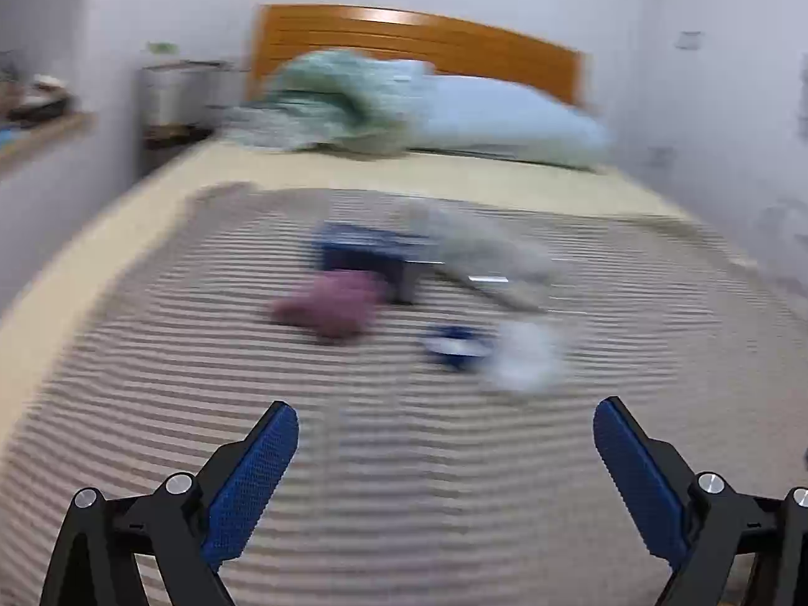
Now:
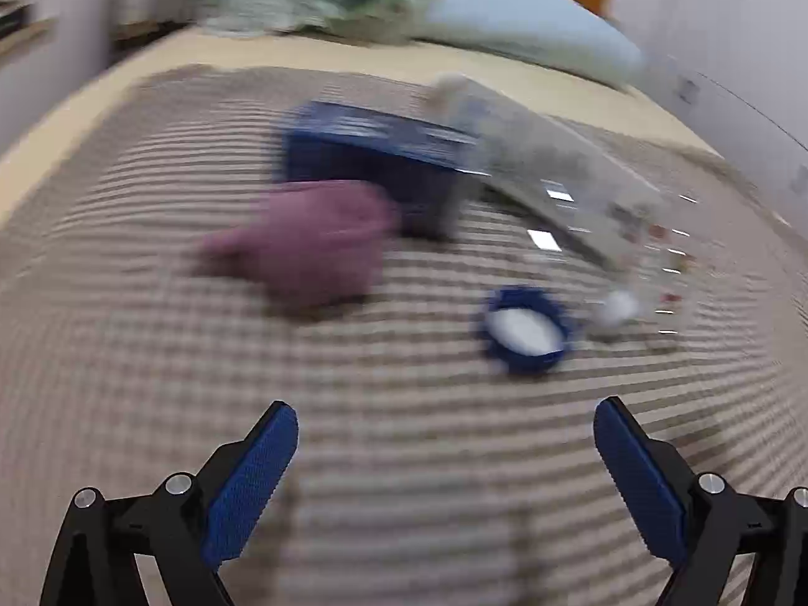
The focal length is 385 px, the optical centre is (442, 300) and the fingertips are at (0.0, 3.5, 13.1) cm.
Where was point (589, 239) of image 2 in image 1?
[509, 298]
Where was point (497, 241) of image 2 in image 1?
[445, 303]
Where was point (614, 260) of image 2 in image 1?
[531, 310]
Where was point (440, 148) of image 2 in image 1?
[409, 249]
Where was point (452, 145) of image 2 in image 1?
[417, 247]
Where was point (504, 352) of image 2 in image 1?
[457, 370]
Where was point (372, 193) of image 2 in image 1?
[369, 277]
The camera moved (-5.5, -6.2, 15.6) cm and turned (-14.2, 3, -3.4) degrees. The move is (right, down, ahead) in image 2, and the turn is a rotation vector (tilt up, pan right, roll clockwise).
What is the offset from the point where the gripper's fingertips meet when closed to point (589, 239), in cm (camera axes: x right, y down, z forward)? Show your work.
Match in image 1: (509, 298)
Lens distortion: too large to triangulate
Depth ≈ 30.2 cm
Right of the camera ≈ 12.3 cm
Down from the camera ≈ -5.0 cm
From the fingertips = (right, down, depth) - fingertips = (12.3, -5.0, 30.2) - (0.0, 3.5, 13.1) = (12.3, -8.5, 17.1) cm
Between the fingers? no
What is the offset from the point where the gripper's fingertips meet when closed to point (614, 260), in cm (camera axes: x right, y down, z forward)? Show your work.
Match in image 1: (531, 310)
Lens distortion: too large to triangulate
Depth ≈ 30.5 cm
Right of the camera ≈ 14.7 cm
Down from the camera ≈ -3.4 cm
From the fingertips = (right, down, depth) - fingertips = (14.7, -3.4, 30.5) - (0.0, 3.5, 13.1) = (14.7, -6.9, 17.4) cm
Between the fingers? no
